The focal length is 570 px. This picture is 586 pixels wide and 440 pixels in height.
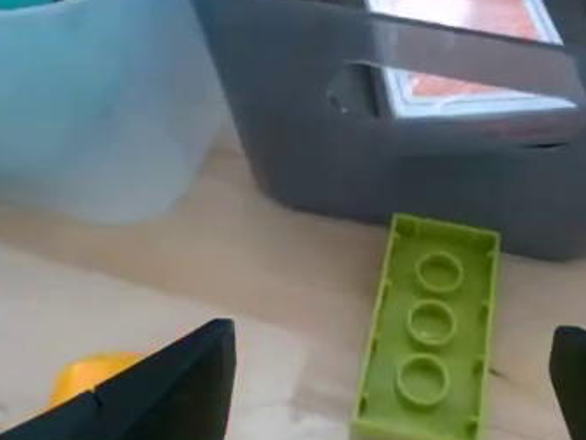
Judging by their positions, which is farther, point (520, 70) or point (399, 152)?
point (399, 152)

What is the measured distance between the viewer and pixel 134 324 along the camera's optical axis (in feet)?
0.55

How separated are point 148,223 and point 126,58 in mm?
66

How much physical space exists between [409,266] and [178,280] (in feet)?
0.23

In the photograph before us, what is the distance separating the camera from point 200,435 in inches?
3.47

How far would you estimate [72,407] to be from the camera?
0.236 feet

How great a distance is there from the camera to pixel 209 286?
174mm

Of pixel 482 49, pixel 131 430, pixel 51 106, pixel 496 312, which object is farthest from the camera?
pixel 496 312

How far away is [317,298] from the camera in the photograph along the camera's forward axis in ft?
0.56

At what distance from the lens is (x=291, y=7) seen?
4.74 inches

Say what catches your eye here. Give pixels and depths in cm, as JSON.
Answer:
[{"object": "flat lime brick", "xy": [430, 333], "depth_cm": 15.1}, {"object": "grey bin", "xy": [484, 126], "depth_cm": 13.3}]

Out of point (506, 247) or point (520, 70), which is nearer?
point (520, 70)

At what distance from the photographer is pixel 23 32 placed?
120 mm

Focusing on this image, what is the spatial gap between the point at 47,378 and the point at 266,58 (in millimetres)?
105

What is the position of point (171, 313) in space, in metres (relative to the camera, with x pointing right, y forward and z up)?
(-0.035, 0.170, -0.028)

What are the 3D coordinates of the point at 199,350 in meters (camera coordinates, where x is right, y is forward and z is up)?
(-0.015, 0.092, -0.021)

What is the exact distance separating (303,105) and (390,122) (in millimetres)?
22

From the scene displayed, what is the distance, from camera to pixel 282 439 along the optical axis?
14.7 cm
